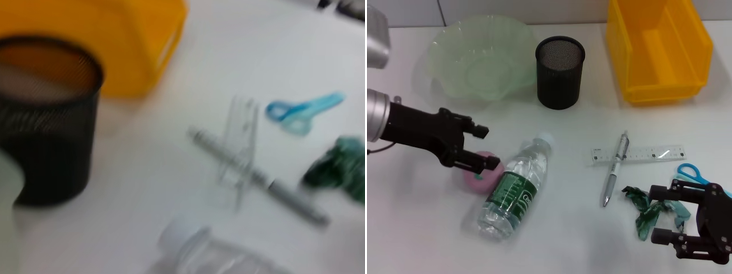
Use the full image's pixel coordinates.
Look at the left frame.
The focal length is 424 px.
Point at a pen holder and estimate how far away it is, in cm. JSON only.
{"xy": [35, 115], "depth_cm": 25.6}
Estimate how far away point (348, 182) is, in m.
0.392
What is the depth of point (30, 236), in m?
0.297
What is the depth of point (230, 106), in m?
0.465
